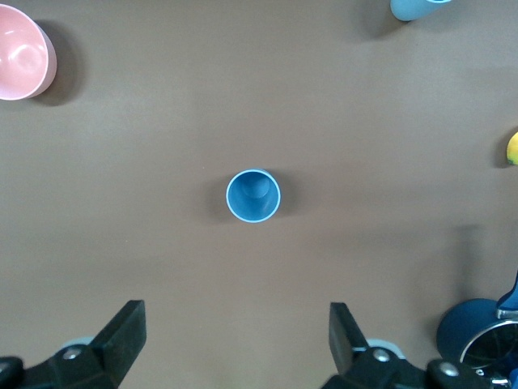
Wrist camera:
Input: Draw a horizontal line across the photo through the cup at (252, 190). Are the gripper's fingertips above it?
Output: No.
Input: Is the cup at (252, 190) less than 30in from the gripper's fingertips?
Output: Yes.
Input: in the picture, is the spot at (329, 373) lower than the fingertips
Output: Yes.
